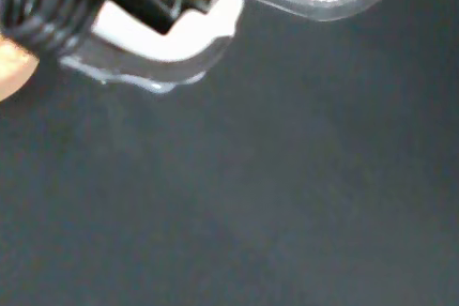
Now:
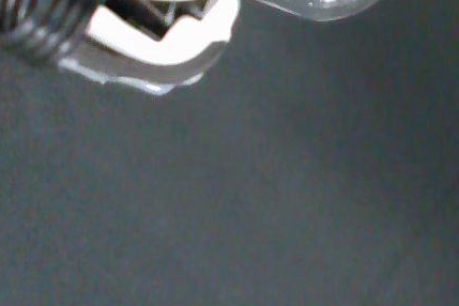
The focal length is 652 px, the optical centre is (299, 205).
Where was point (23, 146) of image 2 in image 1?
[109, 160]
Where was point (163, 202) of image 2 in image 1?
[250, 206]
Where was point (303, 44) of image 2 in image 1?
[373, 33]
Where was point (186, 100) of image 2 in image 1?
[263, 100]
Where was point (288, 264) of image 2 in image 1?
[382, 261]
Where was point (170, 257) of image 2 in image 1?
[262, 261]
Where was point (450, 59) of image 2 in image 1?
out of view
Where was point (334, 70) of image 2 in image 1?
[408, 56]
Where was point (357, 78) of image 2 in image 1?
[433, 62]
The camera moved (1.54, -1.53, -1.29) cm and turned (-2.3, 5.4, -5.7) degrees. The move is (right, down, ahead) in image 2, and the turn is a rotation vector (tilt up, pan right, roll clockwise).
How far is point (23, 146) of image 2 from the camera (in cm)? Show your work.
In image 1: (109, 160)
Lens distortion: small
With the camera's turn undone = (109, 160) rotated by (2.3, -5.4, 5.7) degrees = (46, 109)
Disparity in y = 109 - 146 = -37 px
Pixels from centre = 109 - 205 = -96 px
Depth = (focal length · move down - pixels from centre · move ahead) / disparity = (652 · (-1.53) - (-96) · (-1.29)) / (-37) = (-997.56 - 123.84) / (-37) = -1121.4 / (-37) = 30.3 cm
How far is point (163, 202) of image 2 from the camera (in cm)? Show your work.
In image 1: (250, 206)
Lens distortion: small
With the camera's turn undone = (250, 206) rotated by (2.3, -5.4, 5.7) degrees = (189, 172)
Disparity in y = 172 - 202 = -30 px
Pixels from centre = 172 - 205 = -33 px
Depth = (focal length · move down - pixels from centre · move ahead) / disparity = (652 · (-1.53) - (-33) · (-1.29)) / (-30) = (-997.56 - 42.57) / (-30) = -1040.13 / (-30) = 34.7 cm
